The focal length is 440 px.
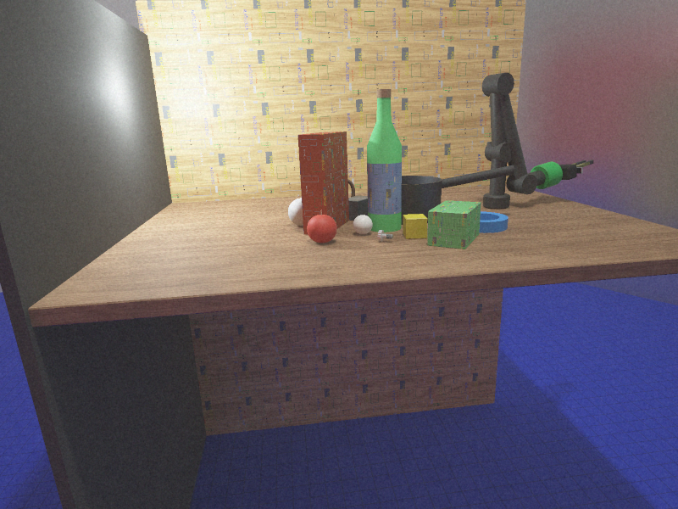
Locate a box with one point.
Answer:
[453,224]

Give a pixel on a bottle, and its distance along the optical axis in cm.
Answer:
[384, 170], 93.9 cm

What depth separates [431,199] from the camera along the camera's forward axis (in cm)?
103.6

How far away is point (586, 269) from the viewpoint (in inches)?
28.53

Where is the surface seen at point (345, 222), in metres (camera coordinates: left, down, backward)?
(-0.016, -0.078, -1.077)

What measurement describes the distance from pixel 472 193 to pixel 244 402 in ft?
3.778

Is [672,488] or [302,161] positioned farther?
[672,488]

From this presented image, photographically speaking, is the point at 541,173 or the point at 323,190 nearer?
the point at 323,190

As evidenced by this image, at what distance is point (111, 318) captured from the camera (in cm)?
64.6

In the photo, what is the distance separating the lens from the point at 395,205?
0.967 m

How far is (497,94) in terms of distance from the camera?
1.095m

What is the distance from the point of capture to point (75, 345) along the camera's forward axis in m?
0.754

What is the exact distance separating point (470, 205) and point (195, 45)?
1.000m

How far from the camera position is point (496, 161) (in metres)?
1.152

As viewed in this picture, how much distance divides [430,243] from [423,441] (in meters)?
1.093

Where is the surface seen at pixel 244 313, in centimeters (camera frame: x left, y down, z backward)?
(34.6, 21.6, -160.9)

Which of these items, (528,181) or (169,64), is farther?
(169,64)

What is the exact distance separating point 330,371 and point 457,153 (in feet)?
3.105

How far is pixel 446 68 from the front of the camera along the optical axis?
4.770ft

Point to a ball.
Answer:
(363, 224)
